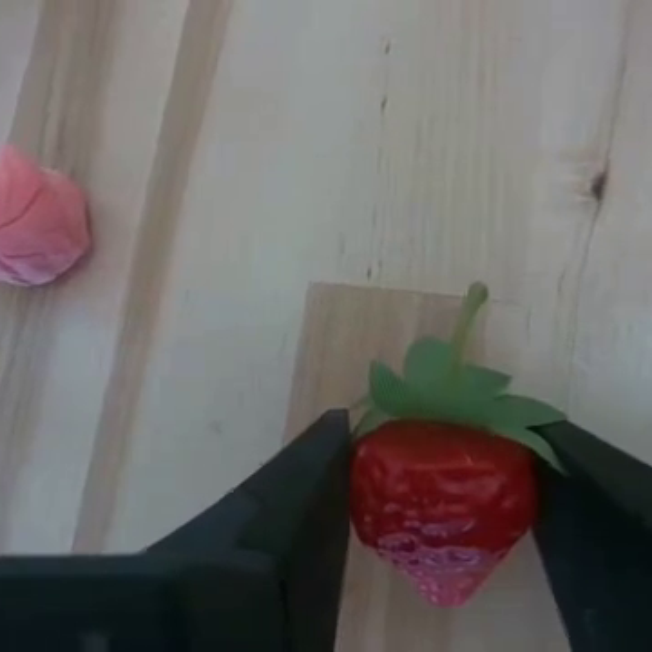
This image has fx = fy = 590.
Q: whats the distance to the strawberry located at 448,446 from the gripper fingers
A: 1.7 cm
